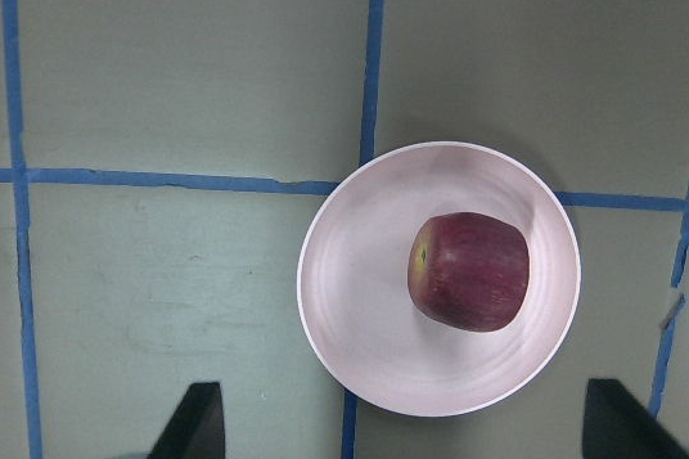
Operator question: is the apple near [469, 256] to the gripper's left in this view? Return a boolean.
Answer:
False
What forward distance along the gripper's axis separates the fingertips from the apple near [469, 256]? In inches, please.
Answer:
Approx. 8 in.
